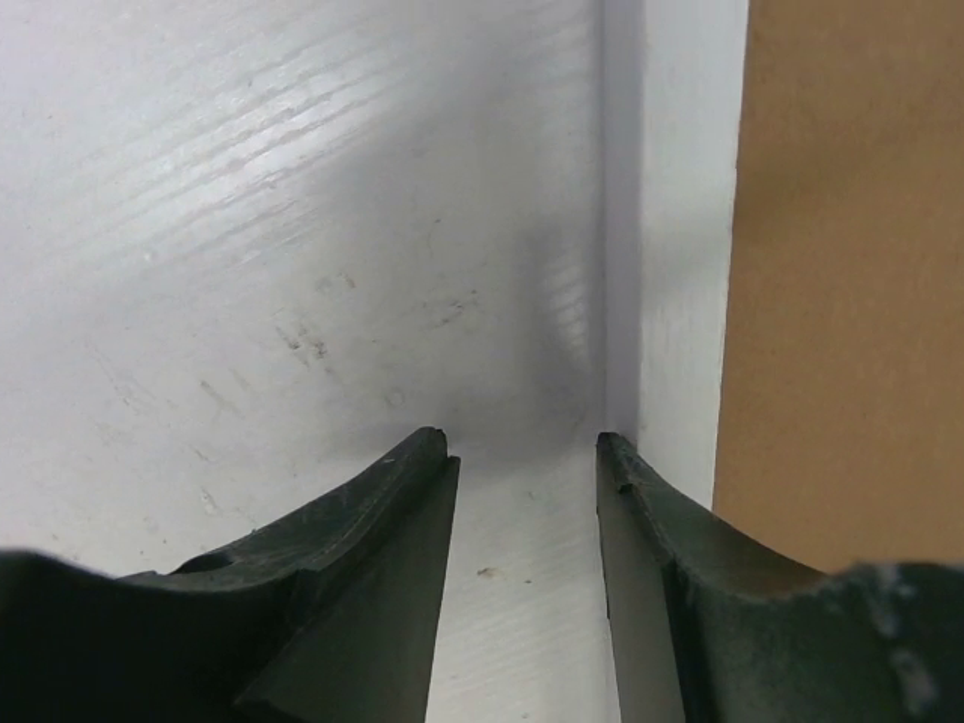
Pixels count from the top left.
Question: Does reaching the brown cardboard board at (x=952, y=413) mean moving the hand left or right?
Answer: Pretty sure it's right.

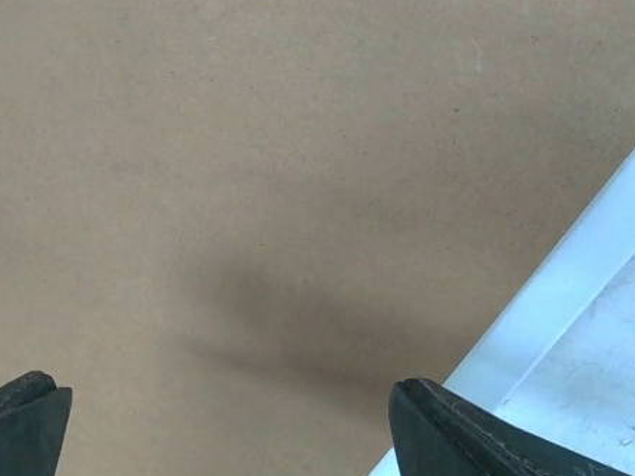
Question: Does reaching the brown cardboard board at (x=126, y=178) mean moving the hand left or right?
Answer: Pretty sure it's left.

